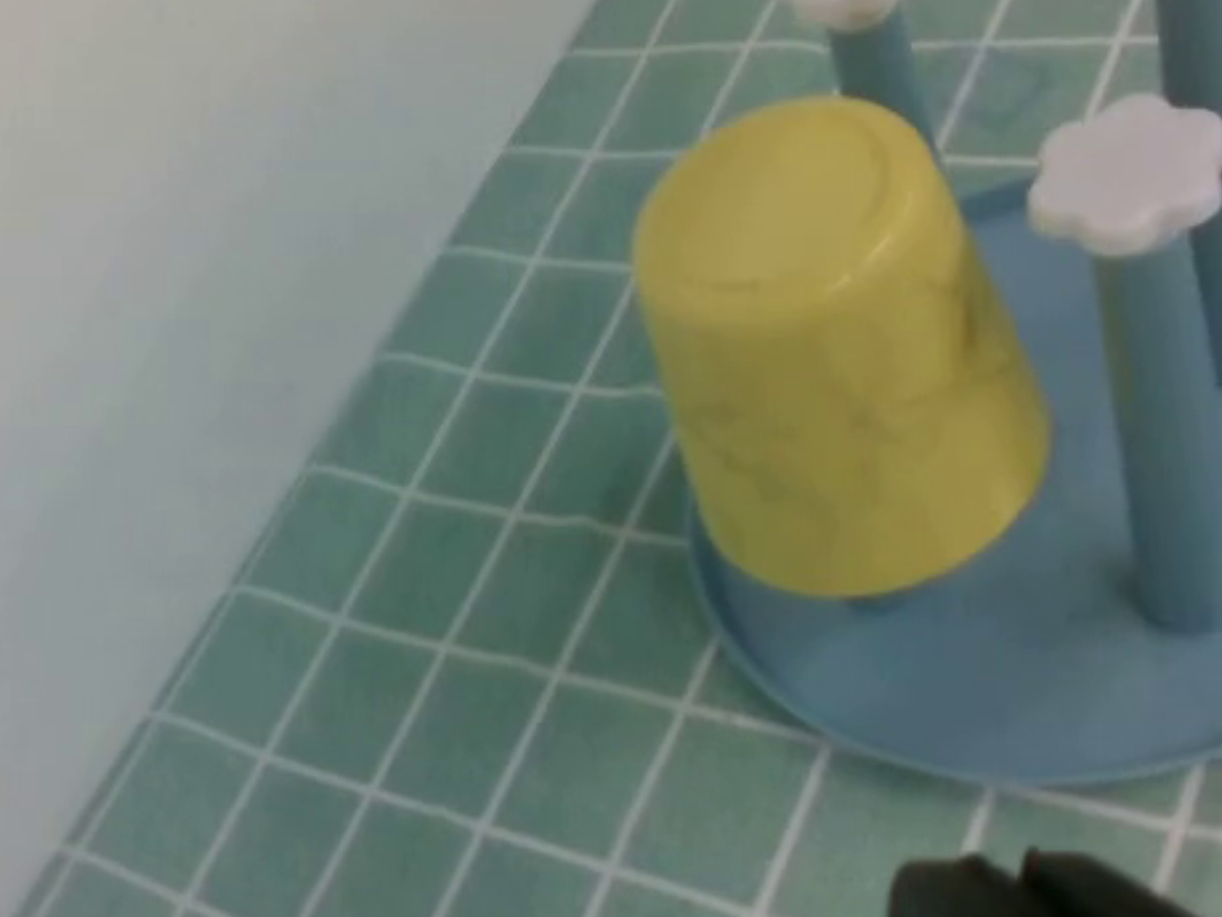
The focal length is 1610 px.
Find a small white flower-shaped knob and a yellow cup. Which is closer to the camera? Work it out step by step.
Small white flower-shaped knob: at (1133, 174), depth ≈ 26.9 cm
Yellow cup: at (848, 381), depth ≈ 29.8 cm
Compare the depths: 26.9 < 29.8
Closer: small white flower-shaped knob
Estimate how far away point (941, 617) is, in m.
0.387
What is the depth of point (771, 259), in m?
0.292
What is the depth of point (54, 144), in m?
0.409
